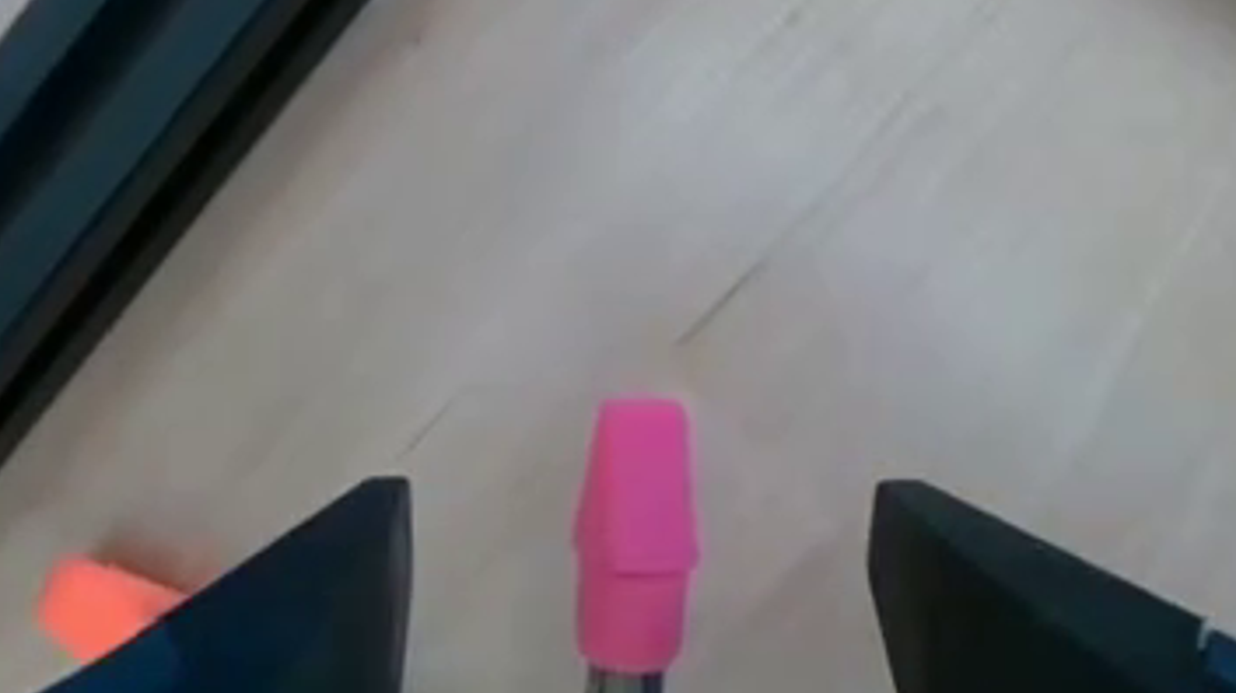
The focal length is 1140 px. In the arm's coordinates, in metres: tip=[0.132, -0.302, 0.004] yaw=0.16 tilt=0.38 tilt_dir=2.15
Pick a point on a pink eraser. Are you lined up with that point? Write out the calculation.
Pink eraser: at (632, 533)
Spot straight below the gripper: (661, 520)
Error right in the picture: about -0.003 m
Error up in the picture: about -0.001 m
Picture right, in the arm's axes = (cos(yaw), sin(yaw)) = (cos(0.16), sin(0.16)) = (0.987, 0.159)
Picture up, in the arm's axes = (-sin(yaw), cos(yaw)) = (-0.159, 0.987)
Move = error right * picture right + error up * picture up = -0.003 * (0.987, 0.159) + (-0.001) * (-0.159, 0.987) = (-0.003, -0.001) m
Target = tip + move = (0.132, -0.302) + (-0.003, -0.001) = (0.129, -0.303) m
Length of the move = sqrt((-0.003)^2 + (-0.001)^2) = 0.003 m
Lined up (within 0.02 m)? 0.003 < 0.02, so yes
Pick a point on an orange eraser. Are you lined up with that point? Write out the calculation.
Orange eraser: at (103, 603)
Spot straight below the gripper: (661, 520)
Error right in the picture: about -0.064 m
Error up in the picture: about -0.013 m
Picture right, in the arm's axes = (cos(yaw), sin(yaw)) = (cos(0.16), sin(0.16)) = (0.987, 0.159)
Picture up, in the arm's axes = (-sin(yaw), cos(yaw)) = (-0.159, 0.987)
Move = error right * picture right + error up * picture up = -0.064 * (0.987, 0.159) + (-0.013) * (-0.159, 0.987) = (-0.061, -0.023) m
Target = tip + move = (0.132, -0.302) + (-0.061, -0.023) = (0.071, -0.325) m
Length of the move = sqrt((-0.061)^2 + (-0.023)^2) = 0.065 m
Lined up (within 0.02 m)? 0.065 >= 0.02, so no
